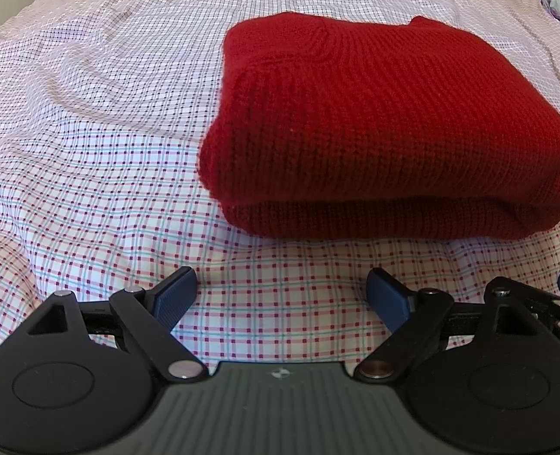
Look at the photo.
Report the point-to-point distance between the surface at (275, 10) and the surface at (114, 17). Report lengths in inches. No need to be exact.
Approx. 11 in
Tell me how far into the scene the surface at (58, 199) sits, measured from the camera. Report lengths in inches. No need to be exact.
Approx. 8 in
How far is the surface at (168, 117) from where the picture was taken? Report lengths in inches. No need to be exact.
Approx. 10 in
